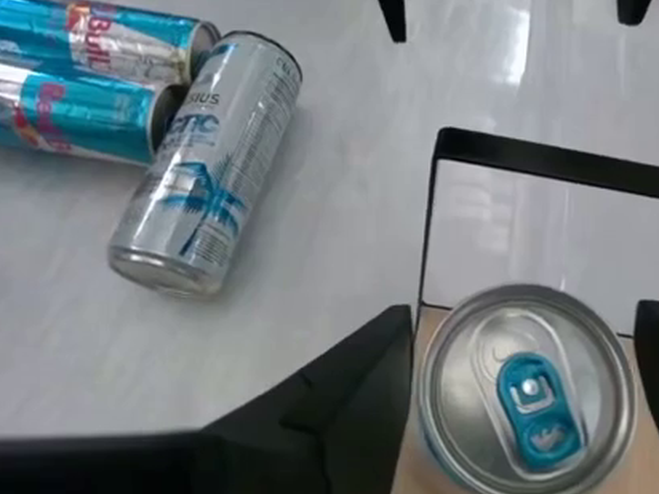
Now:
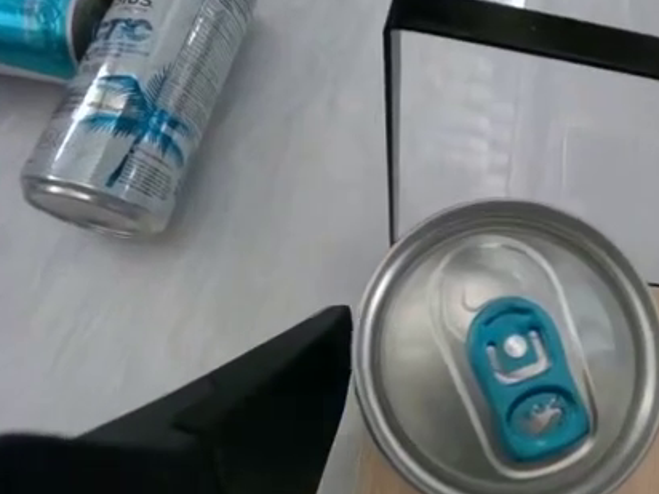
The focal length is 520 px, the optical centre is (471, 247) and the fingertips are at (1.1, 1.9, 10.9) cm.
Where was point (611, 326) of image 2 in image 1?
[597, 373]
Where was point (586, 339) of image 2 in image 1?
[579, 382]
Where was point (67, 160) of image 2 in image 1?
[147, 233]
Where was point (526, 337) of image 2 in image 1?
[537, 381]
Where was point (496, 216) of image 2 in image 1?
[516, 294]
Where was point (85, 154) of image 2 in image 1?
[162, 228]
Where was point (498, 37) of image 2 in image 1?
[517, 164]
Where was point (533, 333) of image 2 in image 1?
[542, 378]
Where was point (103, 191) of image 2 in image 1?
[175, 258]
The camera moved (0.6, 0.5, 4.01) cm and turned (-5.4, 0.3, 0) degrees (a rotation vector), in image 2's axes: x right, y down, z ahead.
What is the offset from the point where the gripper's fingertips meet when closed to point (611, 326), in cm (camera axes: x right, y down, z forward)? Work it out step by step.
Same point in image 1: (597, 373)
Lens distortion: small
With the camera's turn undone = (597, 373) rotated by (5.4, -0.3, 0) degrees = (592, 322)
Shift in x = 592 - 611 = -19 px
Pixels from centre = 592 - 471 = 121 px
Depth = (focal length × move right - pixels from centre × move ahead) / shift = (520 × 0.6 - 121 × 4.01) / (-19) = (312 - 485.21) / (-19) = -173.21 / (-19) = 9.1 cm
Right of the camera = (x - centre x) × depth / focal length = (611 - 471) × 9.1 / 520 = 2.5 cm
Down from the camera = (y - centre y) × depth / focal length = (326 - 247) × 9.1 / 520 = 1.4 cm
Offset = (right, down, depth) - fingertips = (2.5, 1.4, 9.1) - (1.1, 1.9, 10.9) = (1.4, -0.5, -1.8) cm
Between the fingers? maybe
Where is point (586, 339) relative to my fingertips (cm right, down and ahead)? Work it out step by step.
Same point in image 1: (579, 382)
Lens distortion: small, but there's too little parallax to triangulate reliably
Depth ≈ 9.4 cm
Right of the camera = (x - centre x) × depth / focal length = (586 - 471) × 9.4 / 520 = 2.1 cm
Down from the camera = (y - centre y) × depth / focal length = (339 - 247) × 9.4 / 520 = 1.7 cm
Offset = (right, down, depth) - fingertips = (2.1, 1.7, 9.4) - (1.1, 1.9, 10.9) = (1.0, -0.2, -1.5) cm
Between the fingers? yes
